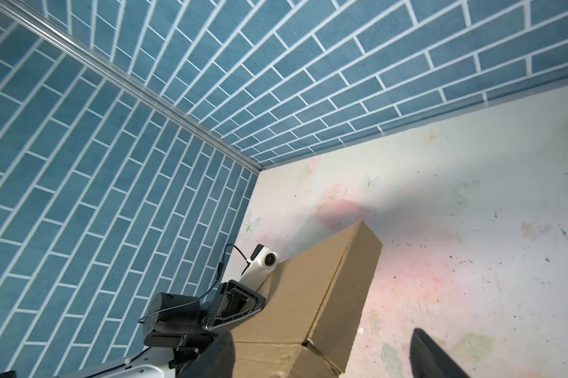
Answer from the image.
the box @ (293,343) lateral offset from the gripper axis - 1.8 centimeters left
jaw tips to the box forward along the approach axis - 5.5 centimeters
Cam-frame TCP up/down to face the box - down
